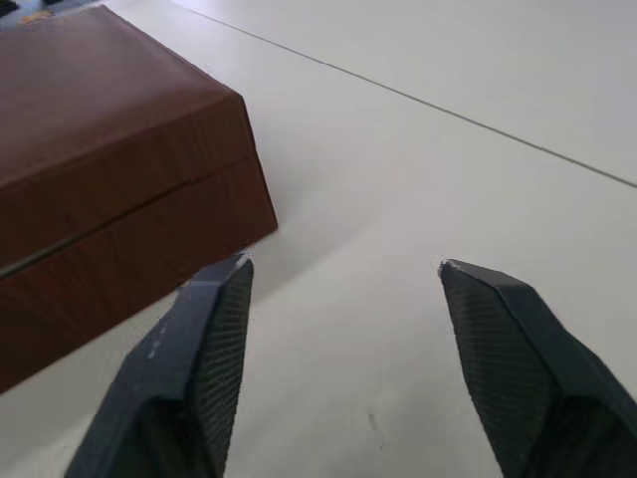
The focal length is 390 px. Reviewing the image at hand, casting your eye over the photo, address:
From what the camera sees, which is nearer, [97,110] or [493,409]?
[493,409]

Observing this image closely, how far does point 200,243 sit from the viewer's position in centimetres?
18.9

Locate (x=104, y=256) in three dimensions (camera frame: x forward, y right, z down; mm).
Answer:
(159, -87, 6)

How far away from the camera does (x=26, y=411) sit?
15.3 cm

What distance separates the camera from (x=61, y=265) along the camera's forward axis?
149 millimetres

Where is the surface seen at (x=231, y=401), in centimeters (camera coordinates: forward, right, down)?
(7.6, -1.6, 3.1)

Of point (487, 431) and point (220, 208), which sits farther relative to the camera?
point (220, 208)

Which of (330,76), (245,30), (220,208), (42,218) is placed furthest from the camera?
(245,30)

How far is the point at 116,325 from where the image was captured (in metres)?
0.180

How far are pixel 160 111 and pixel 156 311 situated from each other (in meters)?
0.090

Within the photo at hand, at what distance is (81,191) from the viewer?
0.450 ft

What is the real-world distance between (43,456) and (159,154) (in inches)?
4.61

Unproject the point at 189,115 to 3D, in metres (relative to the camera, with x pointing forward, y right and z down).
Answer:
(0.147, -0.048, -0.048)

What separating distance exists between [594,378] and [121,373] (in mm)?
74

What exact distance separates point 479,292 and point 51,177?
0.136m

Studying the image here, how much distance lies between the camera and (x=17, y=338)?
0.512ft

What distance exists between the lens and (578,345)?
6.3 centimetres

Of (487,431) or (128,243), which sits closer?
(487,431)

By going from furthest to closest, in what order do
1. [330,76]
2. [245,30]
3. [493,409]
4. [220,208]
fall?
[245,30] > [330,76] > [220,208] > [493,409]

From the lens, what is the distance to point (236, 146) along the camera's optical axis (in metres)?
0.169

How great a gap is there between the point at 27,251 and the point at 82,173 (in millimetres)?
35

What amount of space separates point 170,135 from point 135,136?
0.041 ft

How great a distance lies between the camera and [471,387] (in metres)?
0.086
